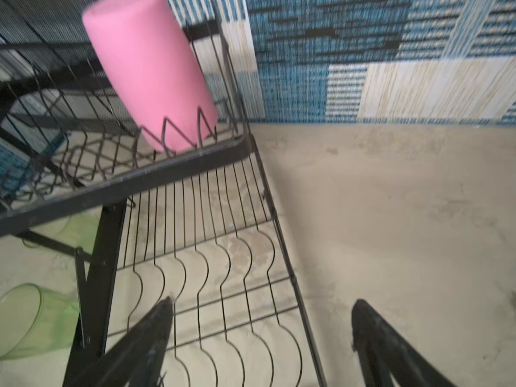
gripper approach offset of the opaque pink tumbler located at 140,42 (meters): 0.118
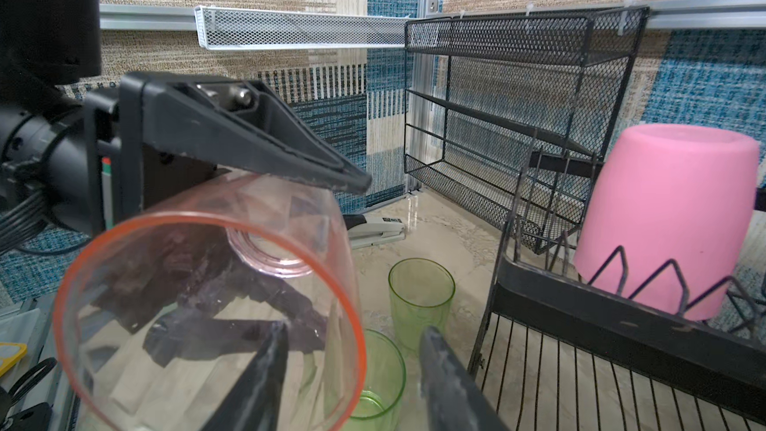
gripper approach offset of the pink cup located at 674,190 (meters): 0.091
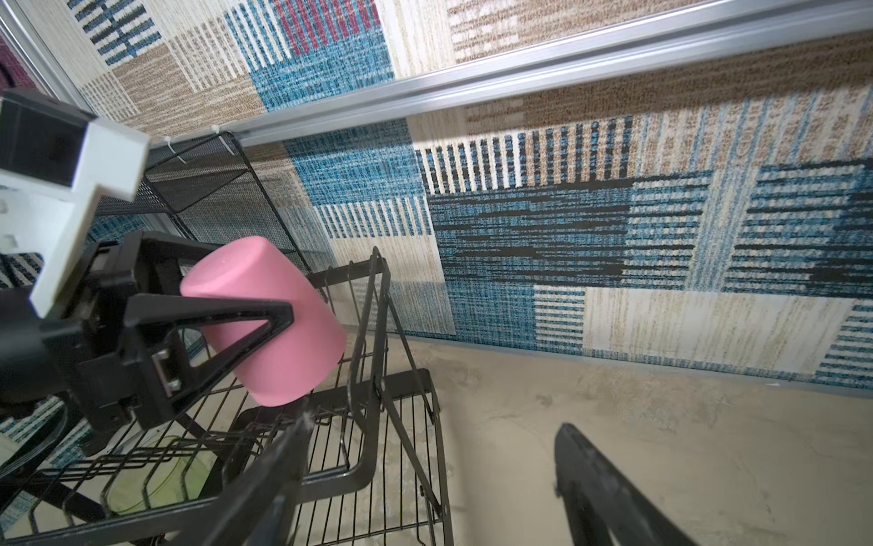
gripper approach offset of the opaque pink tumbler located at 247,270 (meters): 0.106
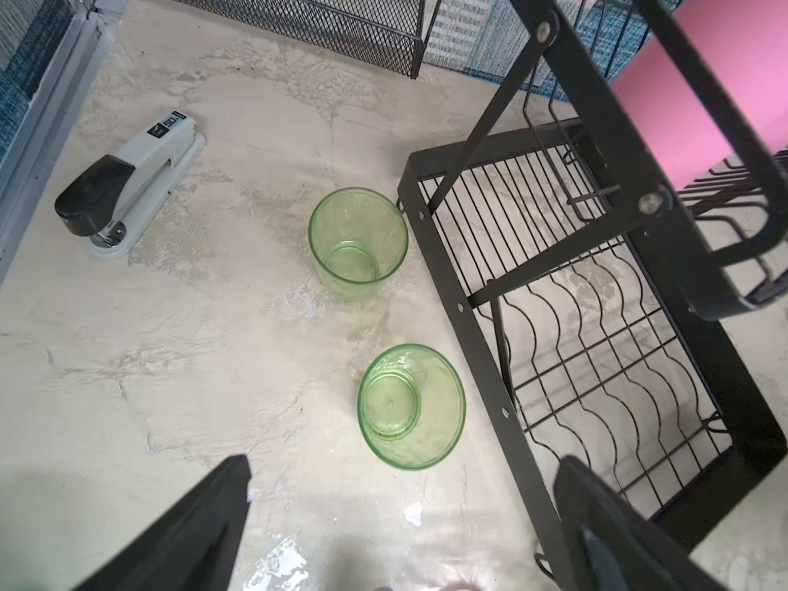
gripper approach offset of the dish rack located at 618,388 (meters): 0.226
